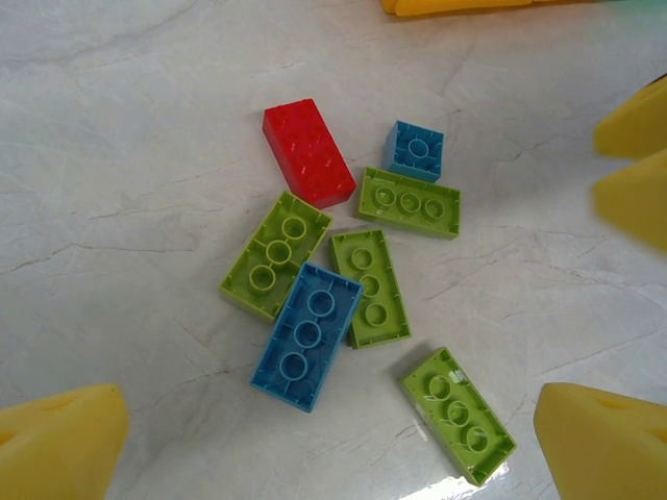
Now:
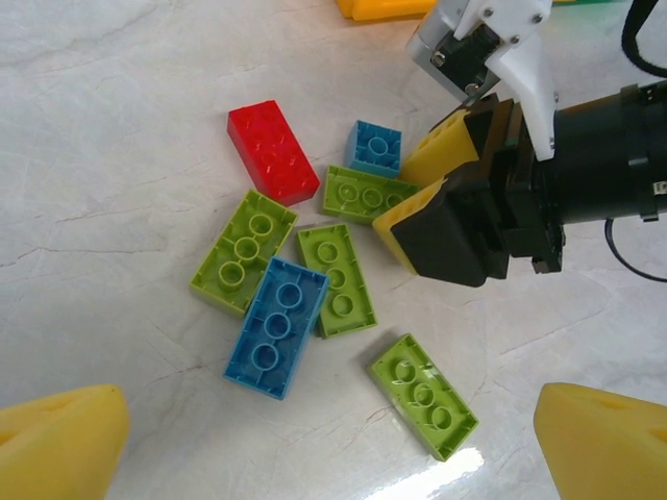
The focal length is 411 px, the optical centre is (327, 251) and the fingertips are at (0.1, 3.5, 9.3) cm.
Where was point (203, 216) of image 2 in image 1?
[235, 216]
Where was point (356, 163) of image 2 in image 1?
[395, 165]
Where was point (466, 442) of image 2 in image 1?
[502, 466]
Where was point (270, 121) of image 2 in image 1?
[306, 120]
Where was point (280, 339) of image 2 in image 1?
[310, 348]
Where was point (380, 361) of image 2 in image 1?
[414, 375]
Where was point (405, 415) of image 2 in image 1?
[438, 433]
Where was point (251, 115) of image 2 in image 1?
[287, 113]
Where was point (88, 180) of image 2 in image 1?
[122, 177]
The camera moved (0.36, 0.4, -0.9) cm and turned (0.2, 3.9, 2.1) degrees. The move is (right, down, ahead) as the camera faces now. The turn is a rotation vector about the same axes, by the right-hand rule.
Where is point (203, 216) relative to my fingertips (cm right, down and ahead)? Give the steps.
Same point in image 1: (235, 216)
Lens distortion: small
Without the rotation = (235, 216) rotated by (-0.2, -3.9, -2.1) degrees = (204, 221)
Disparity in y = 221 - 216 = 5 px, too small to triangulate
Estimated depth ~ 23.8 cm
Right of the camera = (x - centre x) * depth / focal length = (203 - 327) * 23.8 / 411 = -7.2 cm
Down from the camera = (y - centre y) * depth / focal length = (216 - 251) * 23.8 / 411 = -2.0 cm
From the fingertips = (right, down, depth) - fingertips = (-7.2, -2.0, 23.8) - (0.1, 3.5, 9.3) = (-7.3, -5.5, 14.5) cm
If I closed now, would that point be between the fingertips? no
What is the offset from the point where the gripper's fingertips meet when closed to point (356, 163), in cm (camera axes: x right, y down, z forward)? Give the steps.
Same point in image 1: (395, 165)
Lens distortion: small
Without the rotation = (395, 165) rotated by (-0.2, -3.9, -2.1) degrees = (363, 165)
Disparity in x = 363 - 356 = 7 px, too small to triangulate
Estimated depth ~ 25.4 cm
Right of the camera = (x - centre x) * depth / focal length = (356 - 327) * 25.4 / 411 = 1.8 cm
Down from the camera = (y - centre y) * depth / focal length = (163 - 251) * 25.4 / 411 = -5.4 cm
From the fingertips = (right, down, depth) - fingertips = (1.8, -5.4, 25.4) - (0.1, 3.5, 9.3) = (1.7, -8.9, 16.1) cm
If I closed now, would that point be between the fingertips? no
